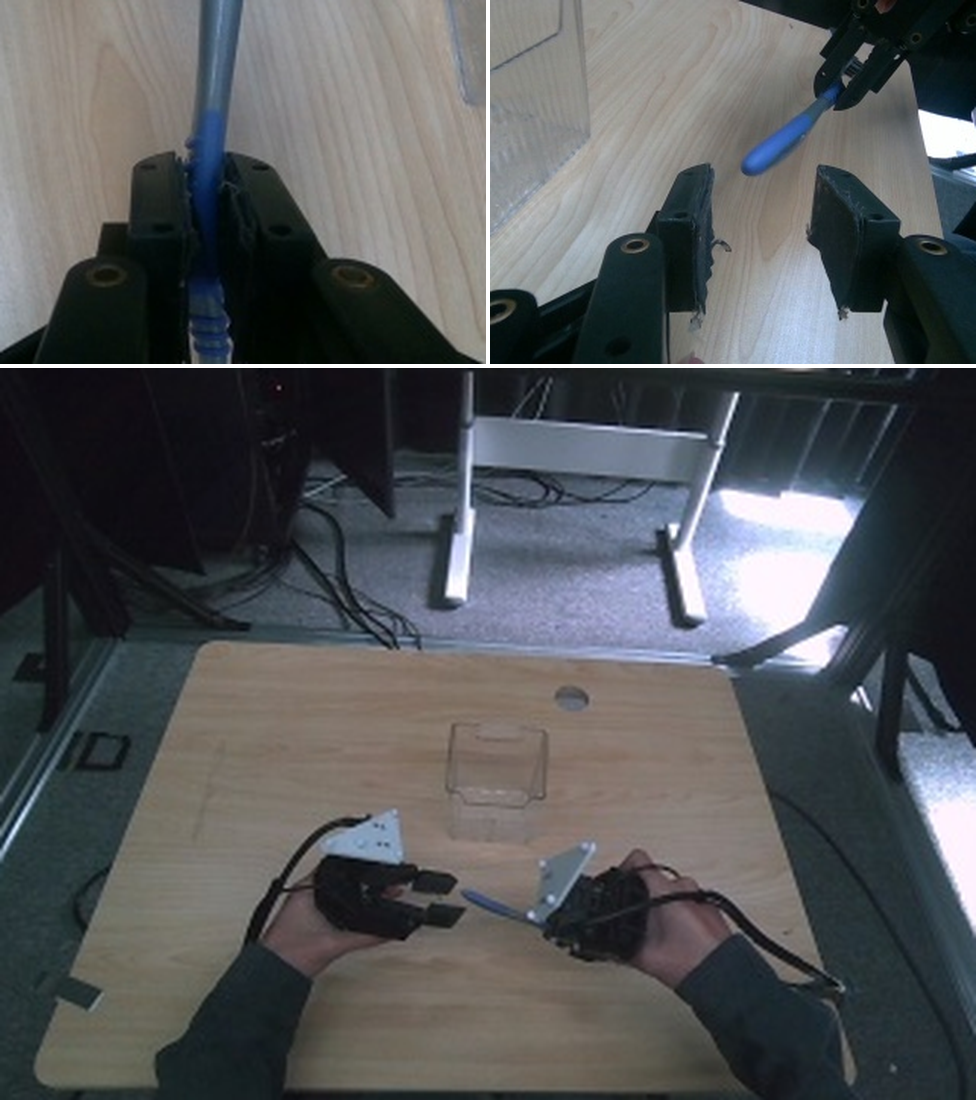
### Measure the spot at x=166, y=286 to the blue-and-grey toothbrush-like handle near x=220, y=33, straight line.
I get 0.041 m.

### Distance, the spot at x=222, y=164 to the spot at x=220, y=222?
approx 0.010 m

### how far past the blue-and-grey toothbrush-like handle near x=220, y=33 is the spot at x=26, y=83, depth-wise
The spot at x=26, y=83 is farther by 0.087 m.

### please estimate depth for the spot at x=71, y=227
The depth is 0.174 m.

### How far is the spot at x=220, y=222 from me, looking through this camera?
The camera is 0.085 m from the spot at x=220, y=222.

### what is distance of the spot at x=166, y=286 to the camera
Maybe 0.070 m.

### Could you estimate how far the spot at x=222, y=164 is from the camera?
Approximately 0.087 m.

### Looking at this photo, what's the depth of the spot at x=365, y=106?
Depth: 0.217 m.

